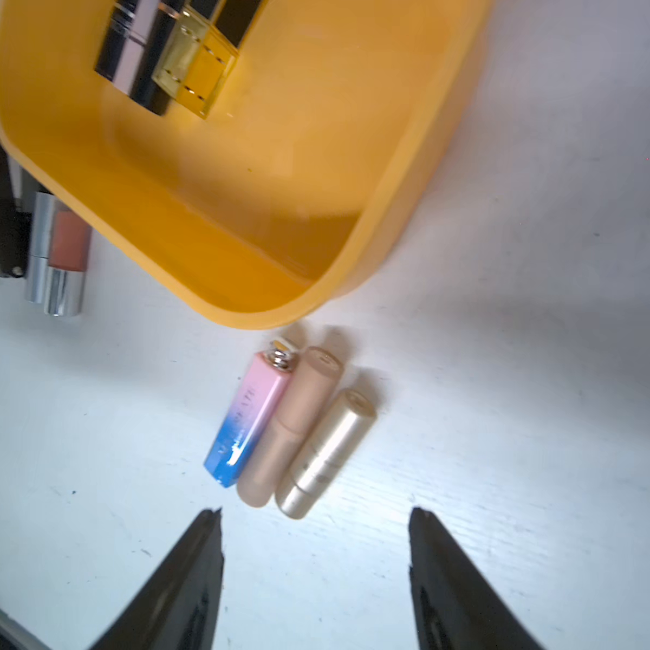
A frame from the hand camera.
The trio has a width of six centimetres.
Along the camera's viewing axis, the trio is eighteen centimetres out.
